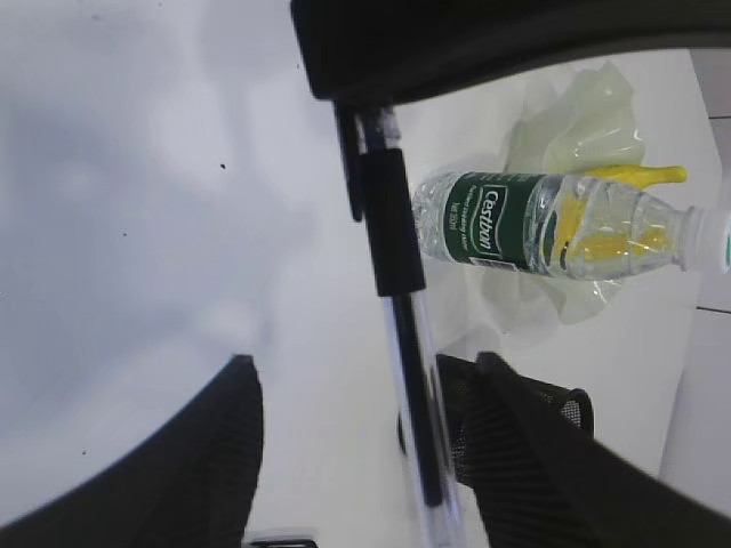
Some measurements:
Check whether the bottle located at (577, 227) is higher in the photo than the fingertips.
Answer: Yes.
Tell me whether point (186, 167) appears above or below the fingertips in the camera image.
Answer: In the camera image, point (186, 167) is above the fingertips.
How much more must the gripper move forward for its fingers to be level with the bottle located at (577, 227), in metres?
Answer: 0.18 m forward.
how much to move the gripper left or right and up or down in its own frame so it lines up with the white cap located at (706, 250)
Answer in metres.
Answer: You'd move 0.17 m right and 0.04 m down.
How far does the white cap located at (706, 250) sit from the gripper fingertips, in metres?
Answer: approx 0.23 m
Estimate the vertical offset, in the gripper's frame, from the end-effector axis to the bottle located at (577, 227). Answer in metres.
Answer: Shift 0.04 m down.
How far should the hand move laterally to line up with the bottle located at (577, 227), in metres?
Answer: Approximately 0.12 m right.
